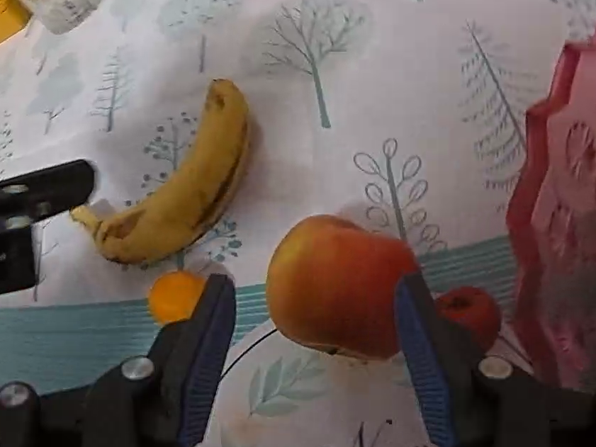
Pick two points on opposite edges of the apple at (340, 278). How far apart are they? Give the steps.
Physical size ≈ 5.3 cm
Opposite edges: (321, 351), (355, 224)
Apparent size = √((355 − 321)² + (351 − 224)²) = 131 px
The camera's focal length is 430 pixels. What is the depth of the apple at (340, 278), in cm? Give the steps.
Distance = focal length × physical size / apparent size = 430 × 5.3 / 131 = 17.4 cm
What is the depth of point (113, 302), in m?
0.24
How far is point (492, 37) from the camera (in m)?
0.27
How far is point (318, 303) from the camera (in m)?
0.16
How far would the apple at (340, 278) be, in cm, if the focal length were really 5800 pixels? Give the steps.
Distance = focal length × physical size / apparent size = 5800 × 5.3 / 131 = 234.7 cm
